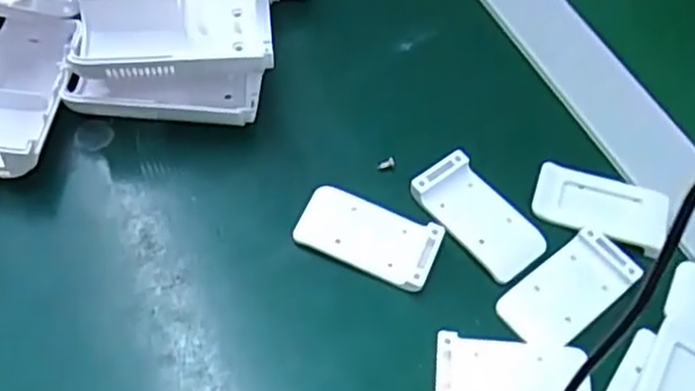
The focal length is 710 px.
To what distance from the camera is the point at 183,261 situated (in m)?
0.274

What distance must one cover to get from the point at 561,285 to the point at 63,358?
0.615 feet

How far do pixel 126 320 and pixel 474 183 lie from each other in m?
0.149

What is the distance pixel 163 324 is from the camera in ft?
0.856

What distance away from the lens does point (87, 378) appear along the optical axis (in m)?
0.250

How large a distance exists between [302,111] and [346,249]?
3.09 inches

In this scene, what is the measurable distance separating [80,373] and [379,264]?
116mm

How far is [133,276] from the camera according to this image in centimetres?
27.0

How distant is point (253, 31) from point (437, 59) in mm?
91

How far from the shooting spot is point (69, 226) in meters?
0.281

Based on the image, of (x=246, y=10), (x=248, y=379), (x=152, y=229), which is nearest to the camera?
(x=248, y=379)

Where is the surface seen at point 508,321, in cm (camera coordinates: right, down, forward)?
(6.1, 4.8, 27.1)

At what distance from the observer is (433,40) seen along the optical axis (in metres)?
0.349

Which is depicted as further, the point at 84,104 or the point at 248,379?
the point at 84,104

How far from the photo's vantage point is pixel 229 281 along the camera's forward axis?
271mm

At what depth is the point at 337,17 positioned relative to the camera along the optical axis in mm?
358

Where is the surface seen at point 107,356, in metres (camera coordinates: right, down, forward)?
(-0.086, 0.058, 0.254)

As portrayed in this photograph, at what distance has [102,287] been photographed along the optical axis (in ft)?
0.876

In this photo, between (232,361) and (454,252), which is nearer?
(232,361)

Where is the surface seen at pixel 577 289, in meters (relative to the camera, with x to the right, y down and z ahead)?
(0.089, 0.037, 0.277)

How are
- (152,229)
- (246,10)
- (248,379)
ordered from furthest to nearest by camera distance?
(246,10), (152,229), (248,379)

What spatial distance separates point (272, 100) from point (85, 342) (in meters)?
0.134
